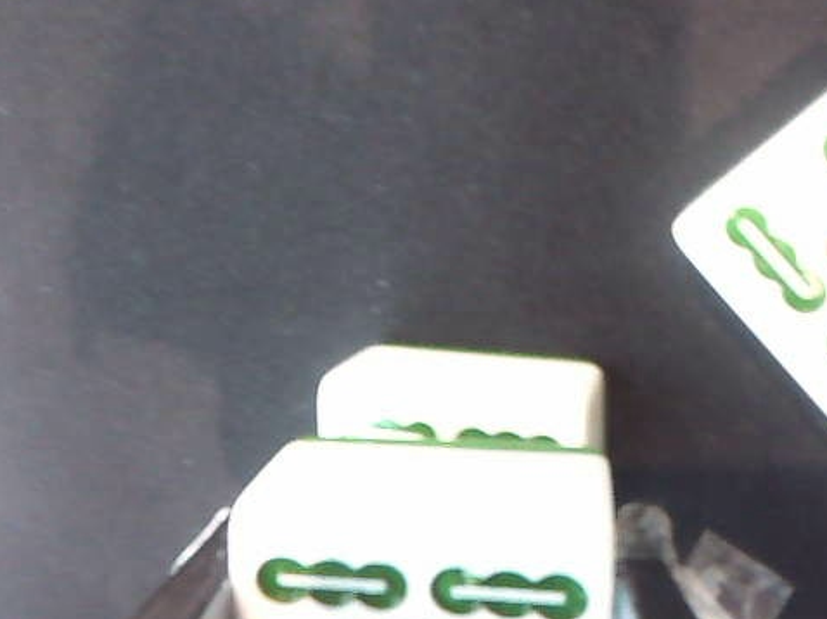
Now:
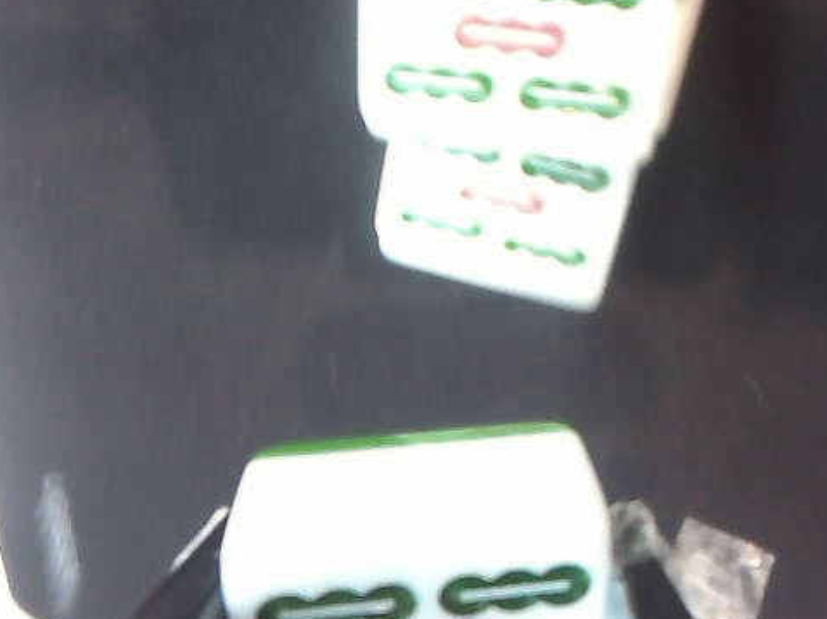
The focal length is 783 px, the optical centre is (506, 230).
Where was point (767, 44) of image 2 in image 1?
[701, 432]
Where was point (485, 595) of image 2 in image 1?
moved
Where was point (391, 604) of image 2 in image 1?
moved
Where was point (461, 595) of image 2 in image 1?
moved
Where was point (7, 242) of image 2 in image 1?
out of view
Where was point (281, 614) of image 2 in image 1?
on the gripper
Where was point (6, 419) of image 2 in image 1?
out of view
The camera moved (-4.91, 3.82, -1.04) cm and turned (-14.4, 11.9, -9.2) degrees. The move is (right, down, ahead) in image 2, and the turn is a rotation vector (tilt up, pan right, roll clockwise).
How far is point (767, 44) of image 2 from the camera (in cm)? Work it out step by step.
In image 1: (701, 432)
Lens distortion: small
Corrected for the turn = (701, 432) rotated by (14.4, -11.9, 9.2) degrees = (514, 243)
Parallax in x = 514 - 767 = -253 px
Pixels from centre = 514 - 506 = 8 px
Depth = (focal length * move right - pixels from centre * move ahead) / parallax = (783 * (-4.91) - 8 * (-1.04)) / (-253) = (-3844.53 - (-8.32)) / (-253) = -3836.21 / (-253) = 15.2 cm
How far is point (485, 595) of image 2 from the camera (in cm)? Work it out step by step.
In image 1: it moved, so can't triangulate
Depth by eye ≈ 8.7 cm
